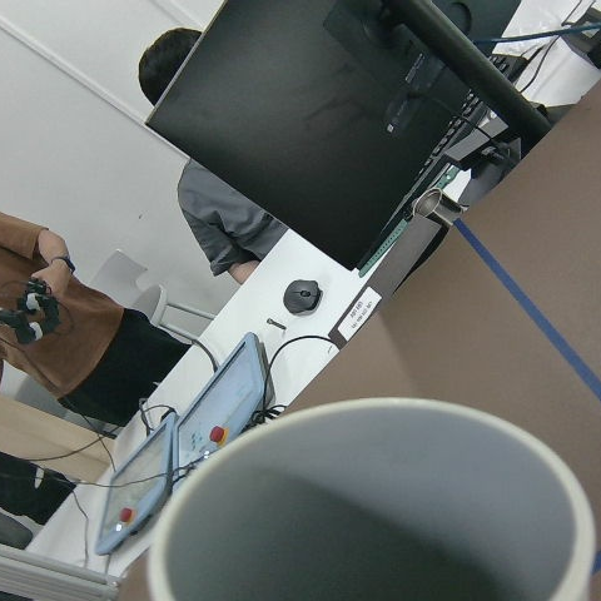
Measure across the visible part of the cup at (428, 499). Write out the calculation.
True size: about 9.0 cm
Endpoints: (172, 499), (586, 499)
Size in the image = 586 - 172 = 414 px
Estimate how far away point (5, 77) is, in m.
2.221
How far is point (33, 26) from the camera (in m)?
2.156
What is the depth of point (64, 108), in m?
2.323
